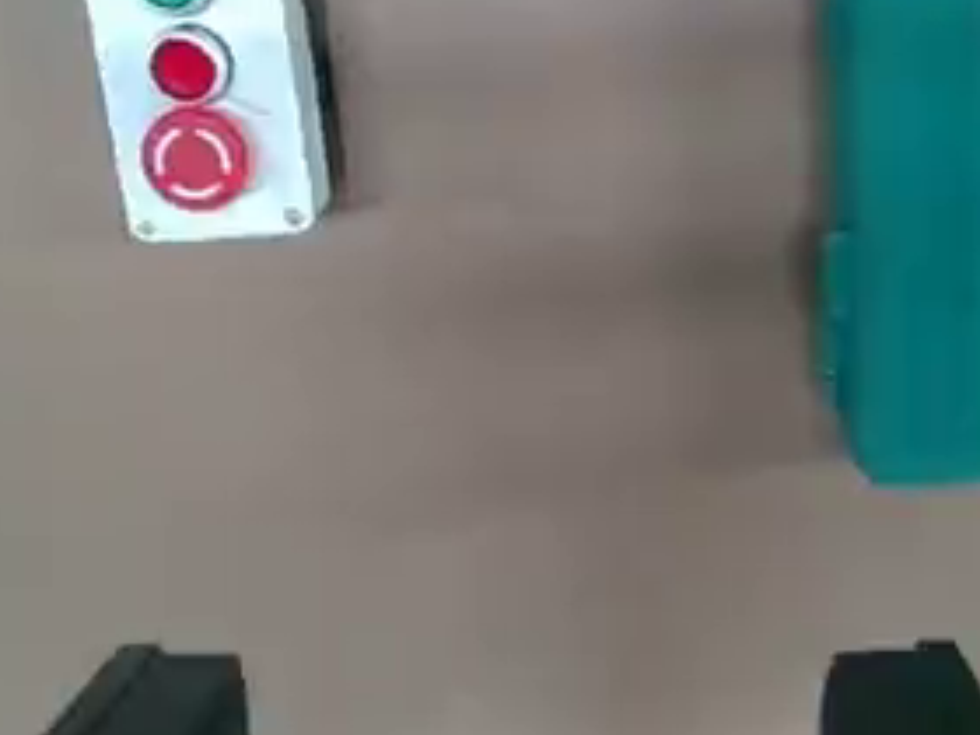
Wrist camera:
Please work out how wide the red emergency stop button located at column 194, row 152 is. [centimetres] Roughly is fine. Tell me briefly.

Something like 4 cm.

